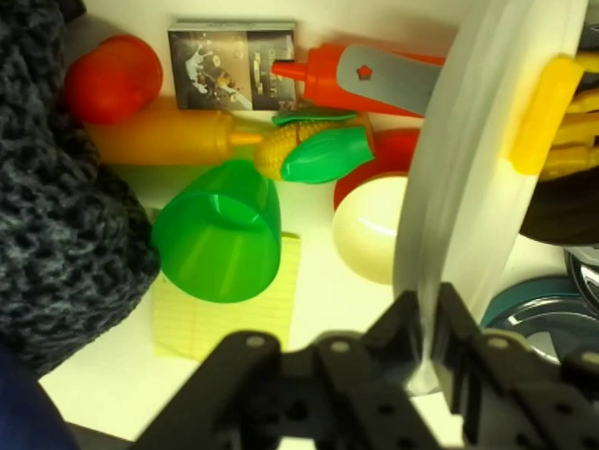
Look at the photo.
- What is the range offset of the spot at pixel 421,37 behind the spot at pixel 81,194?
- 8.0 centimeters
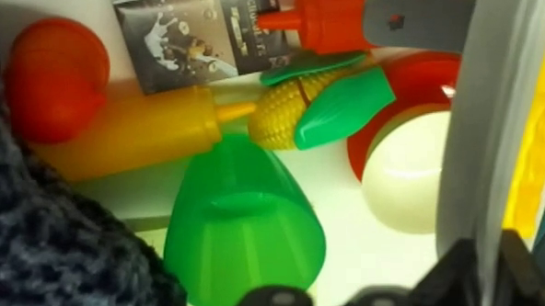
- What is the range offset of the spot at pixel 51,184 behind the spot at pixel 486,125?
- 17.3 centimeters
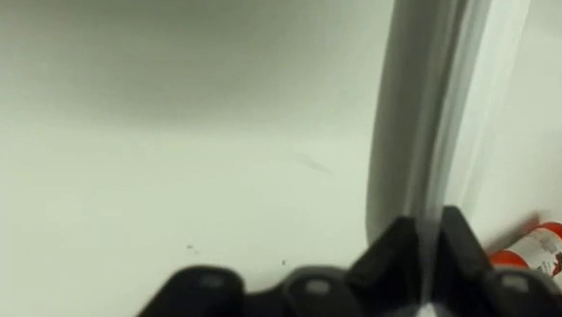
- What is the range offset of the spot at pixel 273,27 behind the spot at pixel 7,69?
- 6.5 centimeters
